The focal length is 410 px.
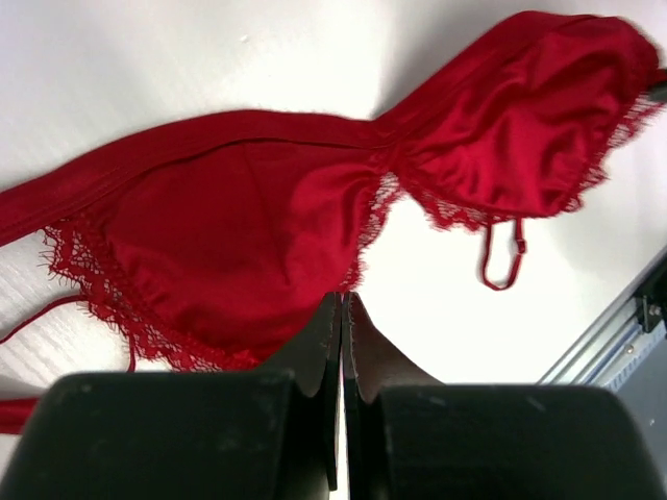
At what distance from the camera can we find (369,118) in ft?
0.74

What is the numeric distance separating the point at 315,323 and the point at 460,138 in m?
0.17

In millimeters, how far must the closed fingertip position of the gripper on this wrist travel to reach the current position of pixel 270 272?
71

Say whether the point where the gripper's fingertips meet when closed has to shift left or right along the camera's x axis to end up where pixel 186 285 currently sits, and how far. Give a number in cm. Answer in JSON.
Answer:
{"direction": "left", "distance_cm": 7.4}

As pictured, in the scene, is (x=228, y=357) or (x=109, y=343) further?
(x=228, y=357)

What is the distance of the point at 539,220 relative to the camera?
1.075ft

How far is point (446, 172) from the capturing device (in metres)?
0.25

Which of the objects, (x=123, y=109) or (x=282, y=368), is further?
(x=123, y=109)

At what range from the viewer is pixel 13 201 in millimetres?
154

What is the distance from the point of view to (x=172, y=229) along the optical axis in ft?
0.60

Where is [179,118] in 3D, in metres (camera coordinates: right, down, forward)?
(-0.070, -0.058, 0.177)

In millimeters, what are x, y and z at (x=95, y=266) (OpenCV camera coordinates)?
(-105, 7, 175)

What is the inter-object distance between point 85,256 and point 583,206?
1.224ft

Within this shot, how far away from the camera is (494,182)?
0.27m

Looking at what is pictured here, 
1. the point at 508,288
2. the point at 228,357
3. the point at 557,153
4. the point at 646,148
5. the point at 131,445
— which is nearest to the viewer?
the point at 131,445

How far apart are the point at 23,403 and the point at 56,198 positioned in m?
0.09

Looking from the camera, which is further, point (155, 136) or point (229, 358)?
point (229, 358)

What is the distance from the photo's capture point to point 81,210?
0.17 meters

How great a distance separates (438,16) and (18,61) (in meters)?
0.20

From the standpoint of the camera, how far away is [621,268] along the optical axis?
0.42m

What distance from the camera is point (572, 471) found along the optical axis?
0.096ft

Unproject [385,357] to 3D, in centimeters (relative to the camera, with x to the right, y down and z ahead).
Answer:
(1.0, 2.3, 8.7)

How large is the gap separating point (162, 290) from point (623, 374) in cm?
53.2

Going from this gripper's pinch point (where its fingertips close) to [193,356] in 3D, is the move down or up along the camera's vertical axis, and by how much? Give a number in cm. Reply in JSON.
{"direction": "down", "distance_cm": 3.5}

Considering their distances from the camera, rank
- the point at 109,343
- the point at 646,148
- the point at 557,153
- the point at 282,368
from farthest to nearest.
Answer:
1. the point at 646,148
2. the point at 557,153
3. the point at 109,343
4. the point at 282,368

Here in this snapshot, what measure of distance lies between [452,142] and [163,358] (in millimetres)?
199

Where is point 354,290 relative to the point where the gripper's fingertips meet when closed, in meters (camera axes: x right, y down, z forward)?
(0.009, 0.005, 0.102)
